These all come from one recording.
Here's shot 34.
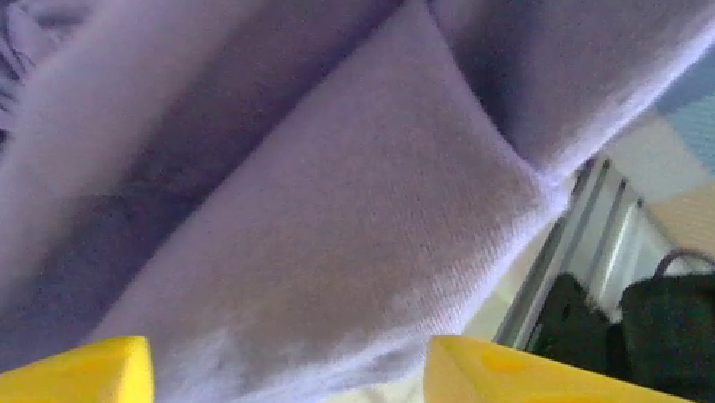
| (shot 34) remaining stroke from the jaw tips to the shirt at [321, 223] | 0.02 metres |
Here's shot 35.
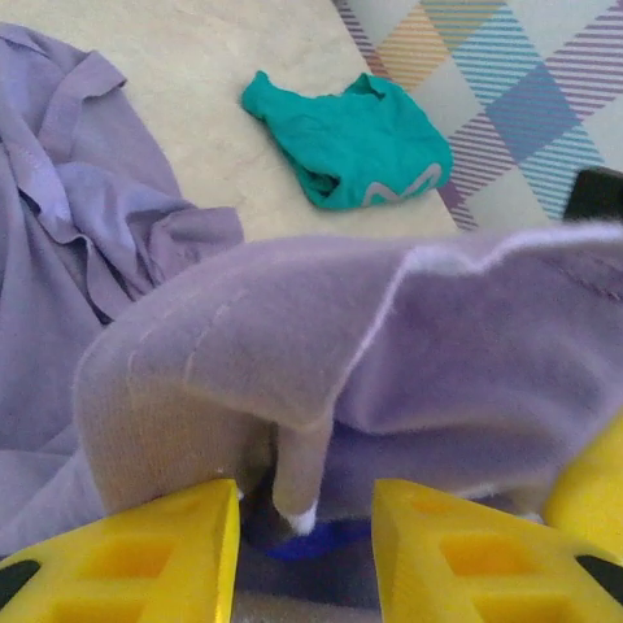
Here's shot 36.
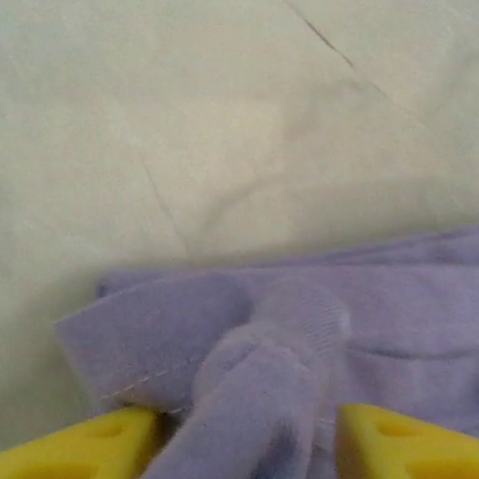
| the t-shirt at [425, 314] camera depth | 0.13 metres |
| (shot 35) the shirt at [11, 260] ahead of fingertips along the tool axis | 0.20 metres |
